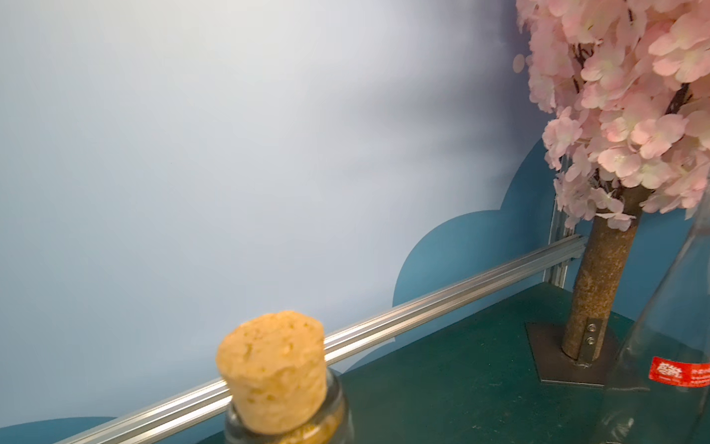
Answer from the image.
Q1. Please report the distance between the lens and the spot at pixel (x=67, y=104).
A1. Roughly 33.8 centimeters.

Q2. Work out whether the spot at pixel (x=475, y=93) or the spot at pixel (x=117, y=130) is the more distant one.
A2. The farther one is the spot at pixel (x=475, y=93).

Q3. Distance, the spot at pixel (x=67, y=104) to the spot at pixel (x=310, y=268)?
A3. approx 28.7 centimeters

